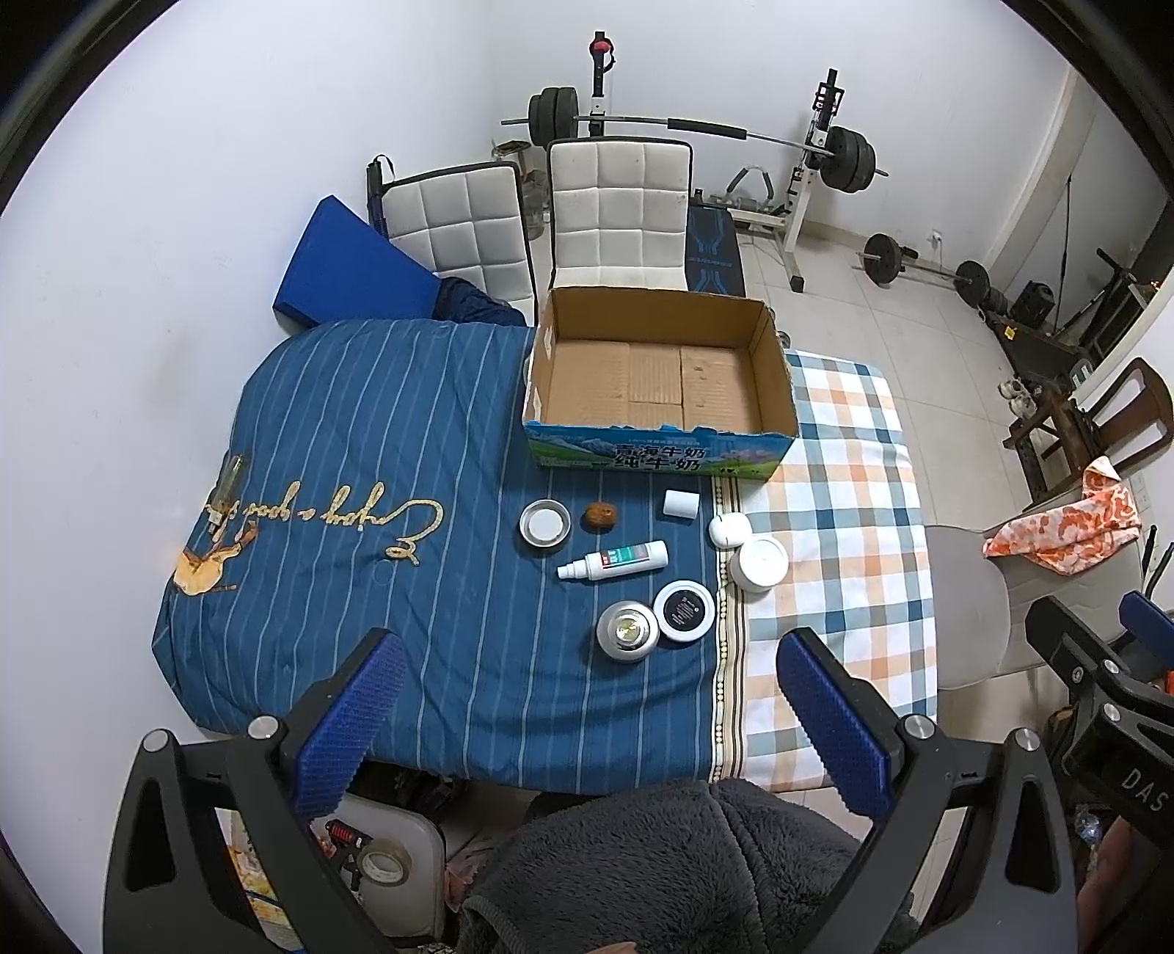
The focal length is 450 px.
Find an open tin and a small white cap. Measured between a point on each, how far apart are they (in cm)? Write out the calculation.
Open tin: at (544, 522), depth ≈ 54.5 cm
Small white cap: at (680, 505), depth ≈ 54.9 cm
Offset across the image ≈ 16.8 cm
Depth offset = 54.9 - 54.5 = 0.4 cm
Straight-line distance = sqrt(offset across the image^2 + depth offset^2) = sqrt(16.8^2 + 0.4^2) = 16.8 cm
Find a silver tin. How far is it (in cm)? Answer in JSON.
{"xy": [626, 632], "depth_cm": 45.5}
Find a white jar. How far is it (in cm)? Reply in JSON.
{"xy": [762, 563], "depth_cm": 50.1}
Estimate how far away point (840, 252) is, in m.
1.940
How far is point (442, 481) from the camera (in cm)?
58.4
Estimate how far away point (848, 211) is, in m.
1.773
